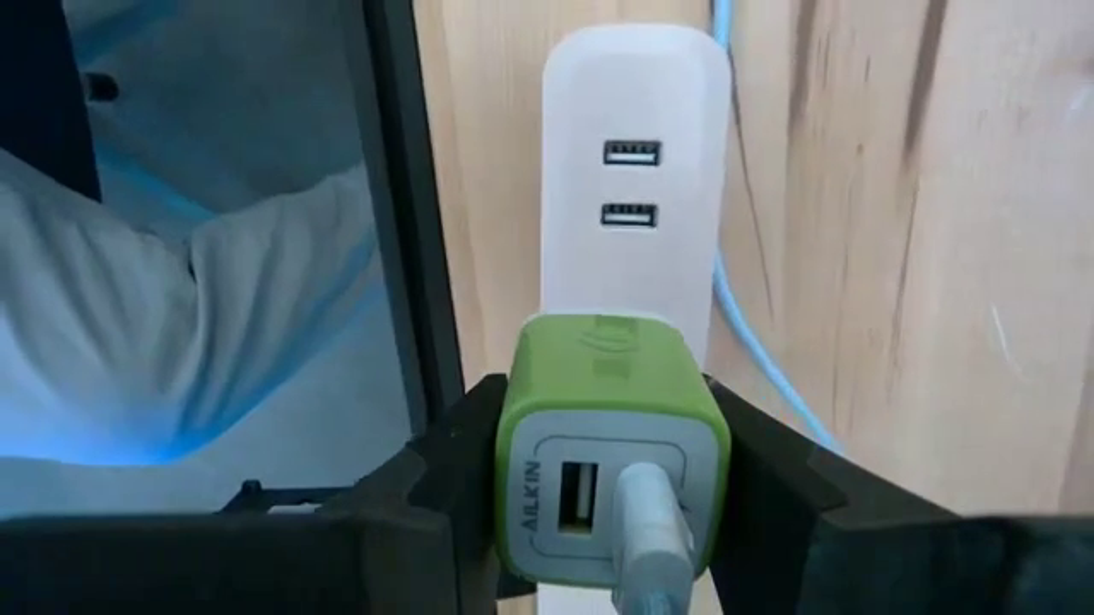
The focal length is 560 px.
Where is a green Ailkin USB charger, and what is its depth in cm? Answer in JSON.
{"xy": [609, 402], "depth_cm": 7.4}
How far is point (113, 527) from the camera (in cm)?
3.5
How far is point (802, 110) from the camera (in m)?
0.146
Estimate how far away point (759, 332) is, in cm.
16.5
